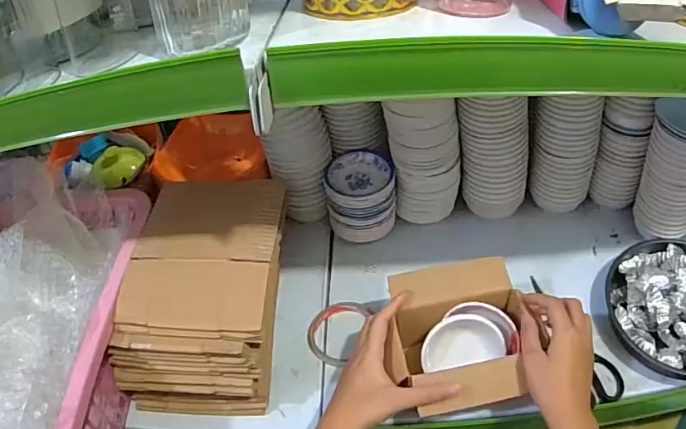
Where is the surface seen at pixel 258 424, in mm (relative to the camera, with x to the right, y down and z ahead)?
(-98, 226, 516)

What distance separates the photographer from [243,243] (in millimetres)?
517

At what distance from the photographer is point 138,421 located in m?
0.525

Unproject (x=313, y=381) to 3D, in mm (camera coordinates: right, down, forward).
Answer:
(-37, 185, 546)

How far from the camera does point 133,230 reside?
554 millimetres

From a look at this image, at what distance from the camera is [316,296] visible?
0.636m

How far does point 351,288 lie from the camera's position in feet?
2.090

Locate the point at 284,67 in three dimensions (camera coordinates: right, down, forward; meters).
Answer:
(-0.043, -0.104, 0.352)

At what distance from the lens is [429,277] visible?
0.522 metres

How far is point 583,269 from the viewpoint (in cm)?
60.7

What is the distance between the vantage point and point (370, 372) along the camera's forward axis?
462mm

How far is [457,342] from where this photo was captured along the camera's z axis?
502mm
